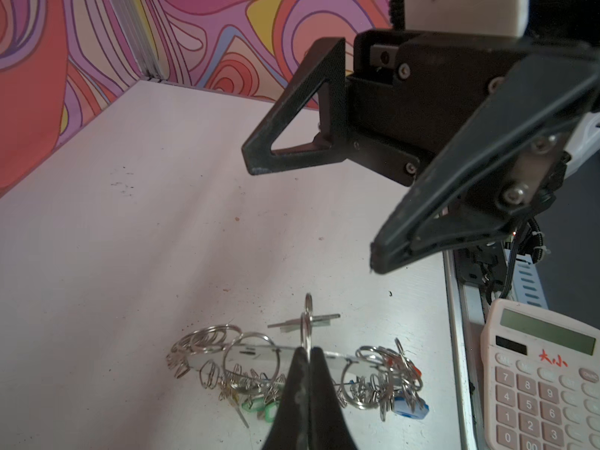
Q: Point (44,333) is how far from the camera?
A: Roughly 31.2 centimeters from the viewpoint.
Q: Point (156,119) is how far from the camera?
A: Roughly 55.1 centimeters from the viewpoint.
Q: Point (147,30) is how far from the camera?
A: Roughly 61.7 centimeters from the viewpoint.
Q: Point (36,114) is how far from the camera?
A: Roughly 48.1 centimeters from the viewpoint.
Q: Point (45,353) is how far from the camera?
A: Roughly 30.0 centimeters from the viewpoint.
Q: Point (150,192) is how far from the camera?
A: Roughly 43.6 centimeters from the viewpoint.
